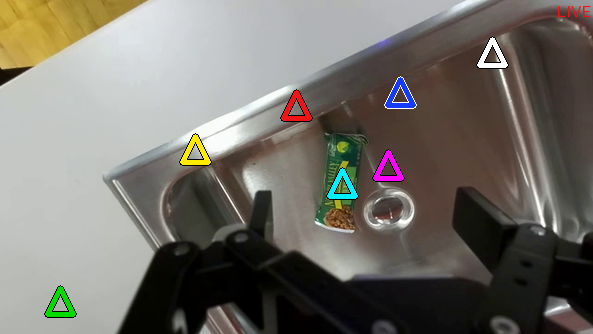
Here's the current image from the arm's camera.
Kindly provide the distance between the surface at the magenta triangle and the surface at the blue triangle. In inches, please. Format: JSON {"estimate_in": 3.7}
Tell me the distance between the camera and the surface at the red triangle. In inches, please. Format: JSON {"estimate_in": 11.8}
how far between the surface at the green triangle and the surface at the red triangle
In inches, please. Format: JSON {"estimate_in": 14.7}
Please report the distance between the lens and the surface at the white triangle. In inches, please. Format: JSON {"estimate_in": 14.2}
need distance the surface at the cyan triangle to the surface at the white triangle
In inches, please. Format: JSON {"estimate_in": 8.6}
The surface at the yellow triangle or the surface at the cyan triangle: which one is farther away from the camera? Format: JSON {"estimate": "surface at the cyan triangle"}
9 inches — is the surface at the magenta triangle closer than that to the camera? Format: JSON {"estimate": false}
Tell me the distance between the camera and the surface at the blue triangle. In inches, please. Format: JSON {"estimate_in": 15.7}
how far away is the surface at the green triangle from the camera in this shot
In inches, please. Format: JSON {"estimate_in": 16.0}
